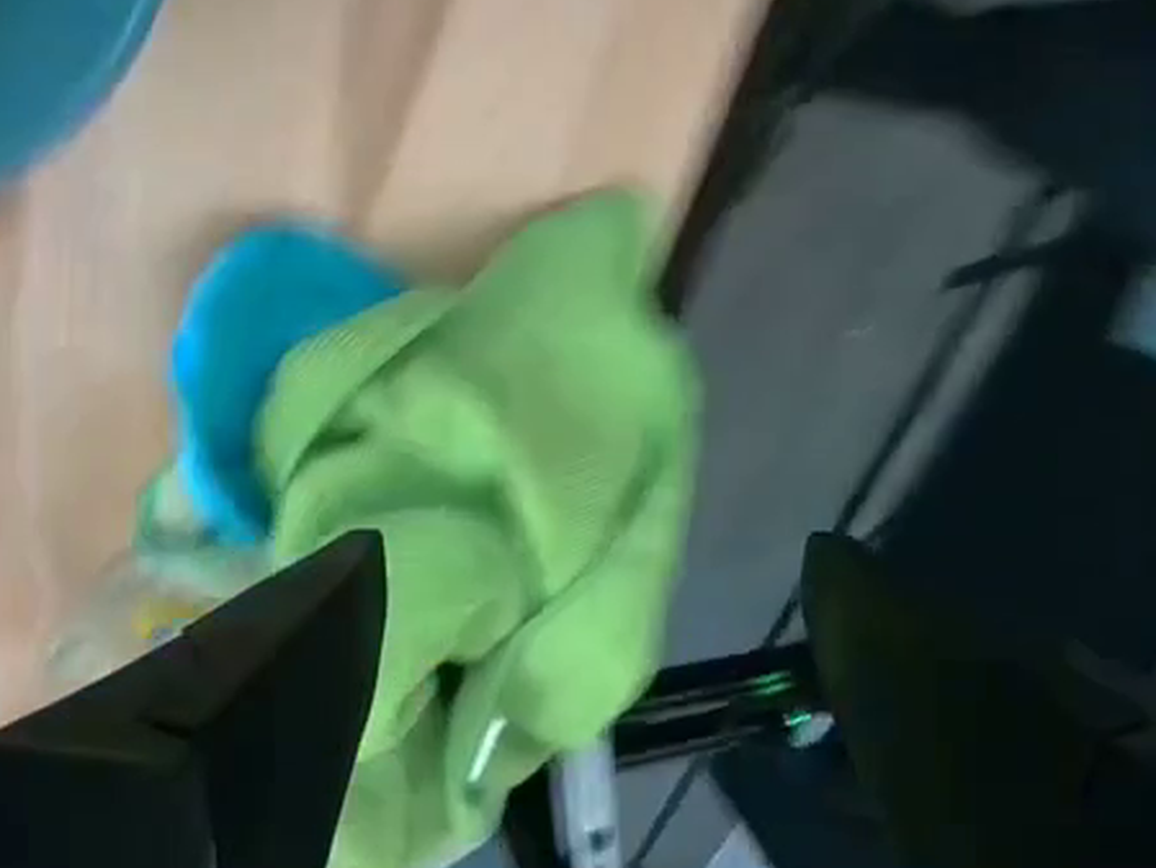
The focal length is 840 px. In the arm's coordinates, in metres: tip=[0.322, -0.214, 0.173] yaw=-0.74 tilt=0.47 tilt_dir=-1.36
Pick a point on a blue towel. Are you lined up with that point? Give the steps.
Blue towel: pixel (292, 279)
Going straight down, the gripper lands at: (322, 163)
Error right in the picture: about -0.016 m
Error up in the picture: about -0.030 m
Picture right, in the arm's axes = (cos(yaw), sin(yaw)) = (cos(-0.74), sin(-0.74)) = (0.738, -0.674)
Picture up, in the arm's axes = (-sin(yaw), cos(yaw)) = (0.674, 0.738)
Move = error right * picture right + error up * picture up = -0.016 * (0.738, -0.674) + (-0.030) * (0.674, 0.738) = (-0.032, -0.011) m
Goal = tip + move = (0.322, -0.214) + (-0.032, -0.011) = (0.290, -0.225) m
Distance to move = sqrt((-0.032)^2 + (-0.011)^2) = 0.034 m
Lined up (within 0.02 m)? 0.034 >= 0.02, so no
